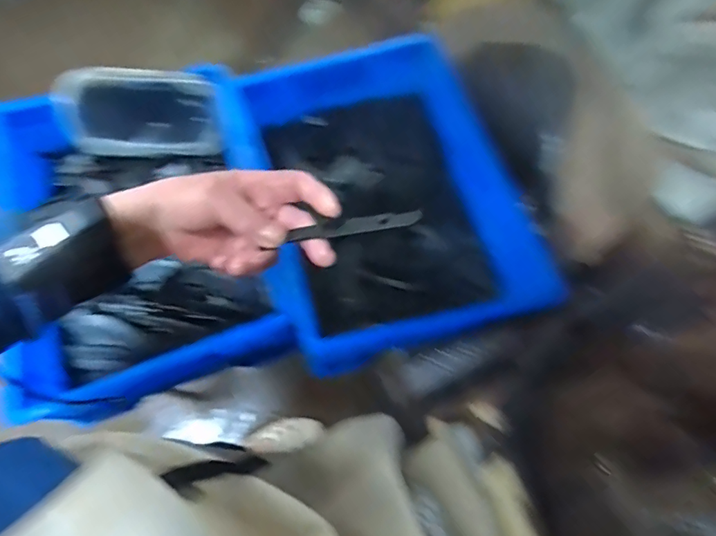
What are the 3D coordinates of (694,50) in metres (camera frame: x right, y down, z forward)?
(0.308, -0.199, 0.426)

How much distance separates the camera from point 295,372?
47.46 inches

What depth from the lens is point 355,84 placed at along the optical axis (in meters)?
0.688

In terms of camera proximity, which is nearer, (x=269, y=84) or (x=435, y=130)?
(x=269, y=84)

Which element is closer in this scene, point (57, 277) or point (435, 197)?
point (57, 277)

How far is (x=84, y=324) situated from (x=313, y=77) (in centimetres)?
44.0

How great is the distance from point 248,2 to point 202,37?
0.717 feet

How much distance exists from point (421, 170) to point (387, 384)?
0.327 meters

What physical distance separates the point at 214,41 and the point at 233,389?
4.407 ft

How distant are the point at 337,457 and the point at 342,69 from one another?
551 mm

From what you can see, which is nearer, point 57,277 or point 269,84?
point 57,277

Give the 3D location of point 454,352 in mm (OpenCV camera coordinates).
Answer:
(118, 104, 576)

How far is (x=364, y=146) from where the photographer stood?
2.343ft

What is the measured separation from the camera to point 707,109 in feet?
1.352

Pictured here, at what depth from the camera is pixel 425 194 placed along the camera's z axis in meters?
0.705

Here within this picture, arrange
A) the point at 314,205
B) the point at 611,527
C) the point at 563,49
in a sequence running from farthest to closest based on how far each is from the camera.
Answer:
the point at 611,527 → the point at 563,49 → the point at 314,205

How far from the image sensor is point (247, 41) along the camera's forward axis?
181.9cm

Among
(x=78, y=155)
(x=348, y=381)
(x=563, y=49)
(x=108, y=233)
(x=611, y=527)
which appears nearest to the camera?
(x=108, y=233)

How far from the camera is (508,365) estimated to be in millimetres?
554

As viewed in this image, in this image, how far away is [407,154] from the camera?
71.7 cm

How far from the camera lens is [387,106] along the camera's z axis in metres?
0.714

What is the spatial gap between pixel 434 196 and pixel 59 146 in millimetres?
542

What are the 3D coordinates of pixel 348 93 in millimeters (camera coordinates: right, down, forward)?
(-14, -260, 696)
